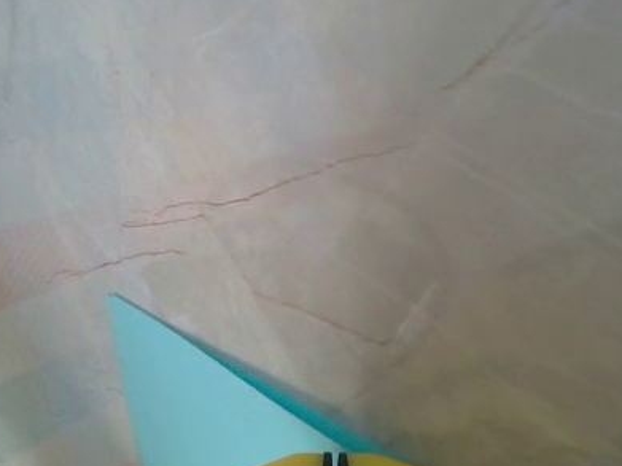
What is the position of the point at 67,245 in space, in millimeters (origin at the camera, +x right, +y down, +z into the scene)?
(-59, 3, 152)

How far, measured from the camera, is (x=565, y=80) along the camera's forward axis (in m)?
0.058

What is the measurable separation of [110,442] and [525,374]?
0.450ft

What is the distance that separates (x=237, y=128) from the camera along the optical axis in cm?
9.4

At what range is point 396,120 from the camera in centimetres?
7.3

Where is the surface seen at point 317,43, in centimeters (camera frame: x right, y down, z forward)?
(0.1, -2.3, 7.8)

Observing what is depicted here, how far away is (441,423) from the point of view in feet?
0.273

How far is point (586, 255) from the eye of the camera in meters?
0.062

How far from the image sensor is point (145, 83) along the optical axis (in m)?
0.107

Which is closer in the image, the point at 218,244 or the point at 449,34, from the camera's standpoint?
the point at 449,34

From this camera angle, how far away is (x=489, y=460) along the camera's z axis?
0.079 metres

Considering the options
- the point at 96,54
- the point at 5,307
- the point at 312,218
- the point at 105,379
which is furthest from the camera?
the point at 5,307

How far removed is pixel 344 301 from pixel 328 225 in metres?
0.011

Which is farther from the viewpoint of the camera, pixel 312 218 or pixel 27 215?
pixel 27 215

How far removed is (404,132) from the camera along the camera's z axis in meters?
0.073

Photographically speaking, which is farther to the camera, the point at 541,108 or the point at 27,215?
the point at 27,215

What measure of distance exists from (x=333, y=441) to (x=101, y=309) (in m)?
0.074

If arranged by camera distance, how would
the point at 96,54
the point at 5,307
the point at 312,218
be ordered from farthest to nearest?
1. the point at 5,307
2. the point at 96,54
3. the point at 312,218

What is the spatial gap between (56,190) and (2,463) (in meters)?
0.194

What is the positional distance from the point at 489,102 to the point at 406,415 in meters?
0.046

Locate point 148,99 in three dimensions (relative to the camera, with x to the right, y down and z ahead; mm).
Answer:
(-28, -23, 108)

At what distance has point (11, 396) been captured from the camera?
0.764ft
